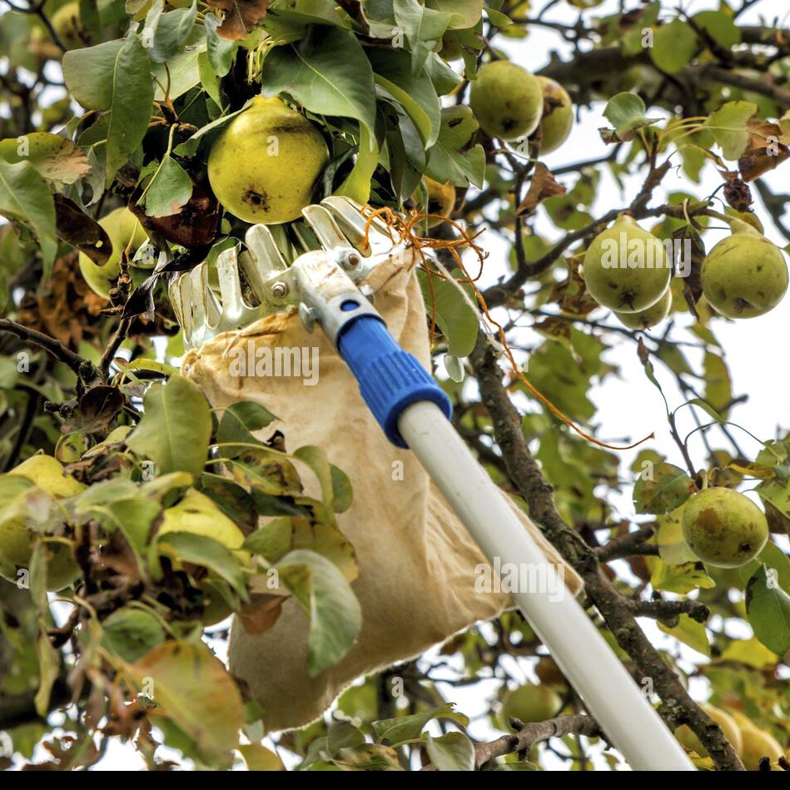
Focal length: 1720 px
wondering how long the blue plastic grip @ 386,374 is
Use millimetres. Roughly is fine. 84
To pick up the beige fabric bag @ 374,524, how wide is it across? Use millimetres. Roughly is fine. 202
To grasp the white metal pole @ 541,603, what opening width is needed? Use millimetres. Roughly is fine. 28
What's the grasp width for the blue plastic grip @ 386,374? Use millimetres. Roughly is fine. 39
what depth is the yellow pear @ 266,163 at
Use millimetres. Roughly is fine. 1214
How wide is the yellow pear @ 266,163, for grasping purposes? Use millimetres. Roughly is fine. 77
